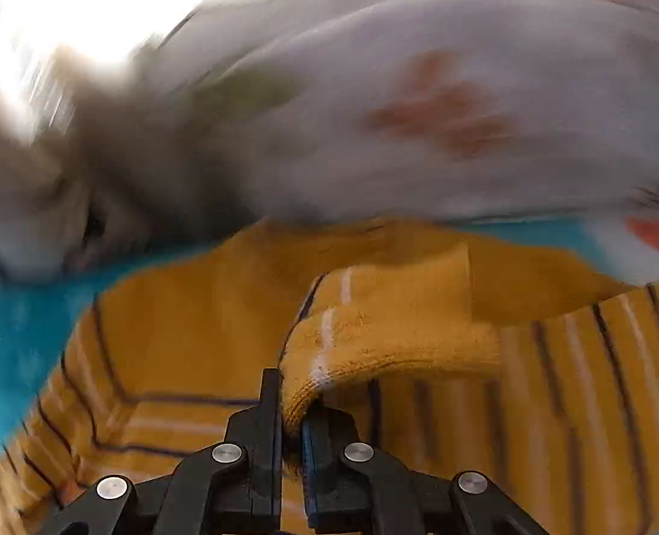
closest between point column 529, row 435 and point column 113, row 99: point column 529, row 435
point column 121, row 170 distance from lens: 31.2 cm
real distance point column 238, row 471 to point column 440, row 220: 23.5 cm
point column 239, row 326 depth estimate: 26.7 cm
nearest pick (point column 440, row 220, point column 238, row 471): point column 238, row 471
